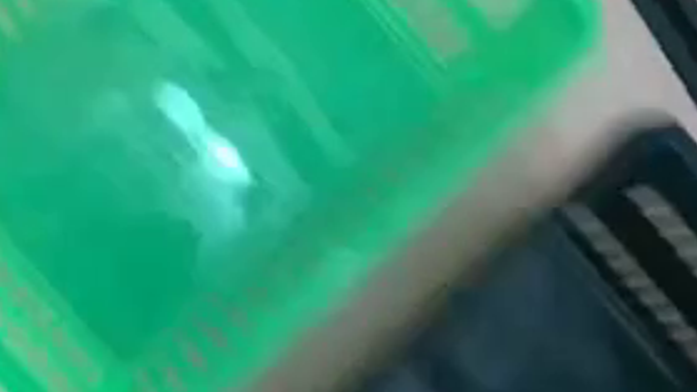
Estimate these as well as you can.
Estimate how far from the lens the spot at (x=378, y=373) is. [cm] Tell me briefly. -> The depth of the spot at (x=378, y=373) is 22.7 centimeters.
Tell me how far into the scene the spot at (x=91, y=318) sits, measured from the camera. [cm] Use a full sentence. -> The distance between the lens and the spot at (x=91, y=318) is 21.2 centimeters.
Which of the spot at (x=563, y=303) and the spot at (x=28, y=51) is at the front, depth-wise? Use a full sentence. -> Between the spot at (x=28, y=51) and the spot at (x=563, y=303), the nearer to the camera turns out to be the spot at (x=28, y=51).
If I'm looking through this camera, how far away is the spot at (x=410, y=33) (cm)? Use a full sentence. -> From the viewpoint of this photo, the spot at (x=410, y=33) is 23.0 centimeters away.
